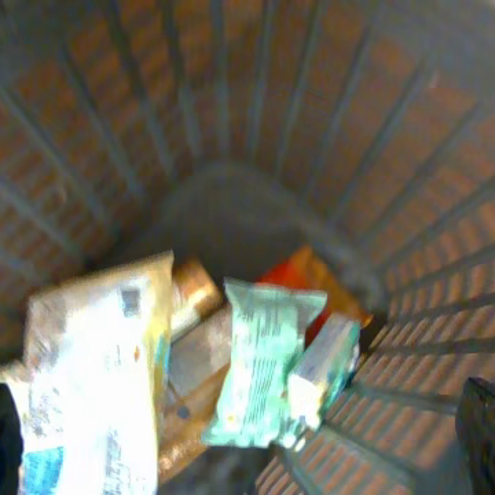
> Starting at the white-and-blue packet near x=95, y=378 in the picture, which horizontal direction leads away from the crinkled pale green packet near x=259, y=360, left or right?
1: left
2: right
1: left
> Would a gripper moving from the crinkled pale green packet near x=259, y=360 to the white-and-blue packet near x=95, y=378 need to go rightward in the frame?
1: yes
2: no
2: no
